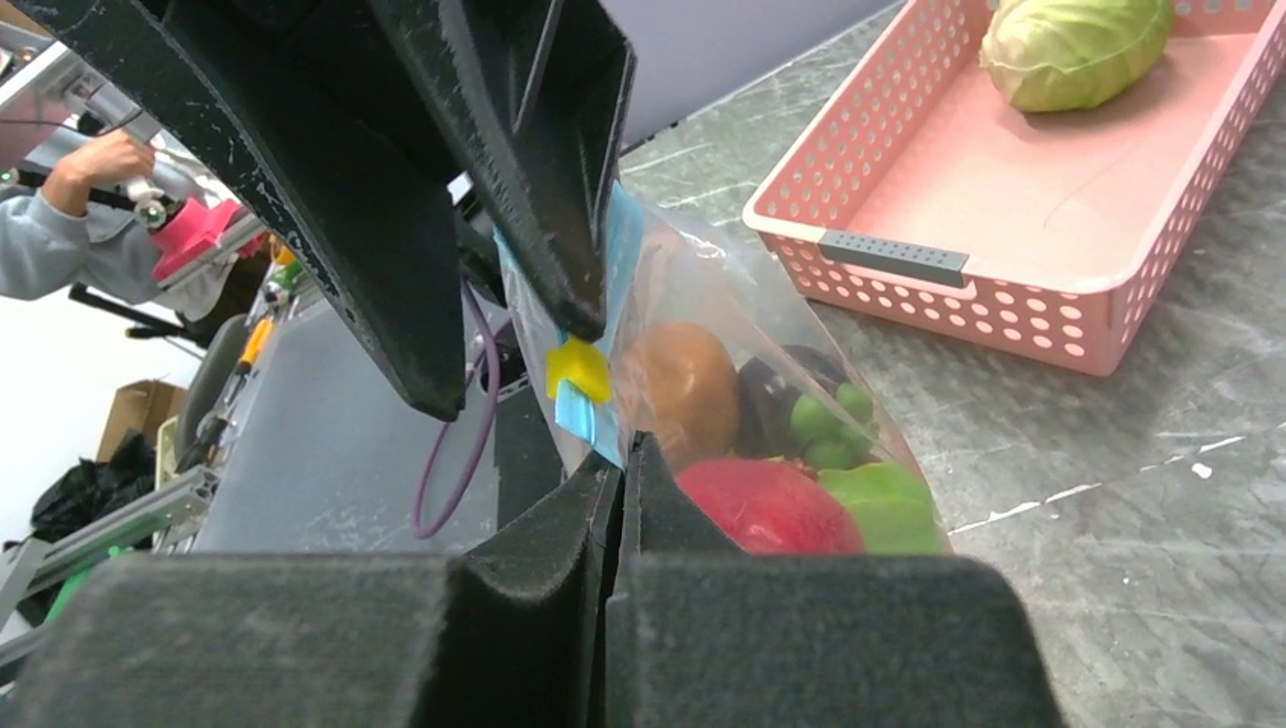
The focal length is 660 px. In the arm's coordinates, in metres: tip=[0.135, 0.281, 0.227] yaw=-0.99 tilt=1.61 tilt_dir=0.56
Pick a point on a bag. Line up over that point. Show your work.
Bag: pixel (739, 385)
Spot straight below the gripper: (868, 696)
Offset right in the picture ≈ 0.019 m, after correcting for the viewing angle (in raw pixels, the point is left of the landing spot)
Offset up in the picture ≈ 0.032 m
Picture right, in the arm's axes = (cos(yaw), sin(yaw)) = (cos(-0.99), sin(-0.99)) = (0.549, -0.836)
Picture up, in the arm's axes = (-sin(yaw), cos(yaw)) = (0.836, 0.549)
Move = offset right * picture right + offset up * picture up = 0.019 * (0.549, -0.836) + 0.032 * (0.836, 0.549) = (0.037, 0.002) m
New position = tip + move = (0.135, 0.281) + (0.037, 0.002) = (0.172, 0.283) m
Distance to move = sqrt(0.037^2 + 0.002^2) = 0.037 m
Lined up already (within 0.02 m)? 0.037 >= 0.02, so no
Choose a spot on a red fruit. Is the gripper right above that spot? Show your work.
Red fruit: pixel (765, 504)
Spot straight below the gripper: (868, 696)
Offset right in the picture ≈ 0.017 m, after correcting for the viewing angle (in raw pixels, the point is left of the landing spot)
Offset up in the picture ≈ 0.002 m
Picture right, in the arm's axes = (cos(yaw), sin(yaw)) = (cos(-0.99), sin(-0.99)) = (0.549, -0.836)
Picture up, in the arm's axes = (-sin(yaw), cos(yaw)) = (0.836, 0.549)
Move = offset right * picture right + offset up * picture up = 0.017 * (0.549, -0.836) + 0.002 * (0.836, 0.549) = (0.011, -0.013) m
New position = tip + move = (0.135, 0.281) + (0.011, -0.013) = (0.146, 0.268) m
Distance to move = sqrt(0.011^2 + (-0.013)^2) = 0.017 m
Lined up (within 0.02 m)? 0.017 < 0.02, so yes
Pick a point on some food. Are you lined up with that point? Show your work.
Food: pixel (1069, 49)
Spot straight below the gripper: (868, 696)
Offset right in the picture ≈ 0.204 m
Offset up in the picture ≈ 0.309 m
Picture right, in the arm's axes = (cos(yaw), sin(yaw)) = (cos(-0.99), sin(-0.99)) = (0.549, -0.836)
Picture up, in the arm's axes = (-sin(yaw), cos(yaw)) = (0.836, 0.549)
Move = offset right * picture right + offset up * picture up = 0.204 * (0.549, -0.836) + 0.309 * (0.836, 0.549) = (0.370, -0.001) m
New position = tip + move = (0.135, 0.281) + (0.370, -0.001) = (0.505, 0.280) m
Distance to move = sqrt(0.370^2 + (-0.001)^2) = 0.370 m
Lined up (within 0.02 m)? 0.370 >= 0.02, so no
